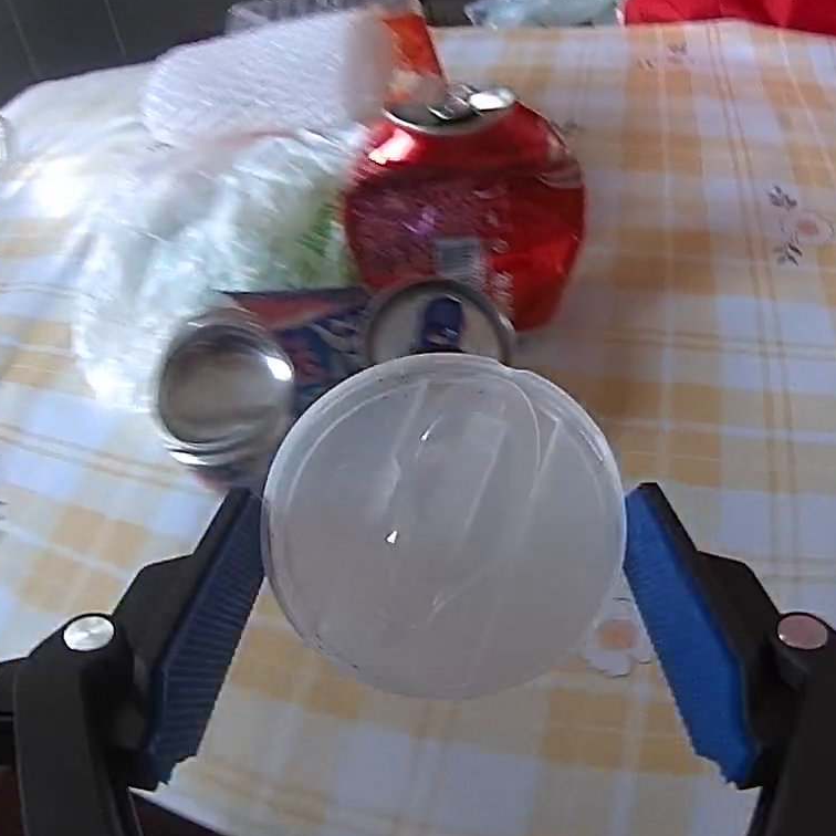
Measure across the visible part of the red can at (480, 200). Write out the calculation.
Physical size ≈ 9.4 cm
Opposite edges: (355, 165), (583, 229)
Apparent size = √((583 − 355)² + (229 − 165)²) = 237 px
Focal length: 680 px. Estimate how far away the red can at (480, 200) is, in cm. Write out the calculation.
Distance from the camera = focal length × physical size / apparent size = 680 × 9.4 / 237 = 27.0 cm
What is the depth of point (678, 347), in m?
0.276
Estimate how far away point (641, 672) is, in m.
0.184
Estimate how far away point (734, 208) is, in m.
0.339
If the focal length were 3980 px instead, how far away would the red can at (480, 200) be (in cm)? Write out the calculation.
Distance from the camera = focal length × physical size / apparent size = 3980 × 9.4 / 237 = 157.9 cm
